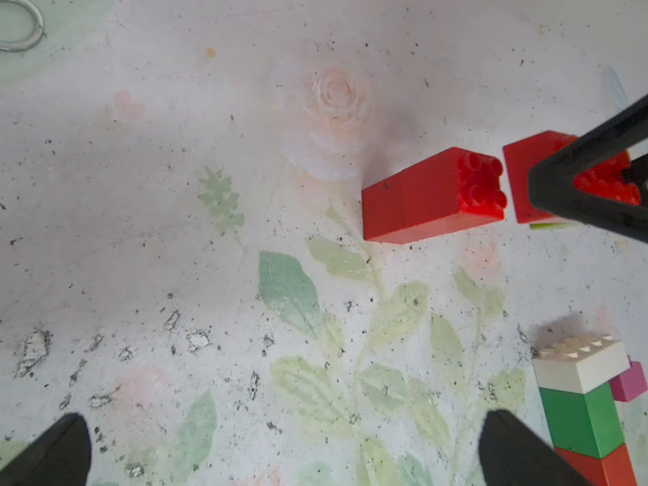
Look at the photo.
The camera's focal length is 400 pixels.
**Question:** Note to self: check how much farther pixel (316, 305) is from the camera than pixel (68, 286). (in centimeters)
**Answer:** approximately 6.3 cm

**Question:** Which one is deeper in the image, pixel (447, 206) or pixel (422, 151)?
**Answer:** pixel (422, 151)

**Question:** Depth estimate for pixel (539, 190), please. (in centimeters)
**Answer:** approximately 16.0 cm

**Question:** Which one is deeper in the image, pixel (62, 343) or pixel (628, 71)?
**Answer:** pixel (628, 71)

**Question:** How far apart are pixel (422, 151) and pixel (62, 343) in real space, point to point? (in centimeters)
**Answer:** approximately 25.0 cm

